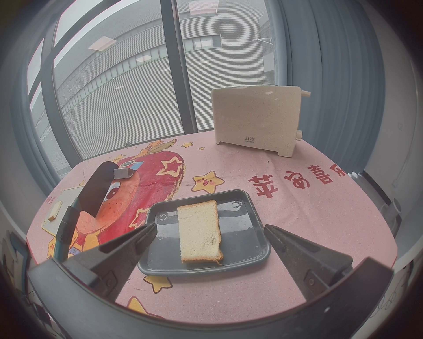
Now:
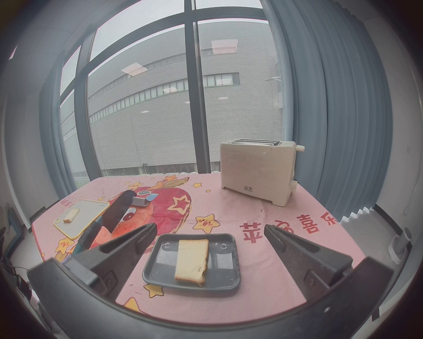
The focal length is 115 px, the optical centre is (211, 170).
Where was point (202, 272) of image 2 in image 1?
[217, 245]
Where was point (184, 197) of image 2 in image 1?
[175, 159]
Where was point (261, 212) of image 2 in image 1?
[268, 164]
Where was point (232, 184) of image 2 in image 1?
[230, 136]
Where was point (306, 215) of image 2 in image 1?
[316, 165]
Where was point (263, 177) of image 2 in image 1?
[267, 124]
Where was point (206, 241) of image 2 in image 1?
[213, 202]
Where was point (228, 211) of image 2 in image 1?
[230, 165]
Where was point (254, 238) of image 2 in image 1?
[269, 192]
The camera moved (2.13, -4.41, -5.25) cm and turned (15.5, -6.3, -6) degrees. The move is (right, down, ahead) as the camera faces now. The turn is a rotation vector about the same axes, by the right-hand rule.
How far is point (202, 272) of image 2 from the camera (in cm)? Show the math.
Match in image 1: (217, 245)
Lens distortion: too large to triangulate
Estimated depth ~ 13.7 cm
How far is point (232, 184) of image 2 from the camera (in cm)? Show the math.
Match in image 1: (230, 136)
Lens distortion: small
With the camera's turn undone = (230, 136) rotated by (-15.5, 6.3, 6) degrees = (244, 170)
Parallax in y = 170 - 184 = -14 px
Pixels from centre = 170 - 170 = 0 px
Depth = (focal length * move down - pixels from centre * move ahead) / parallax = (115 * (-4.41) - 0 * (-5.25)) / (-14) = (-507.15 - 0) / (-14) = -507.15 / (-14) = 36.2 cm
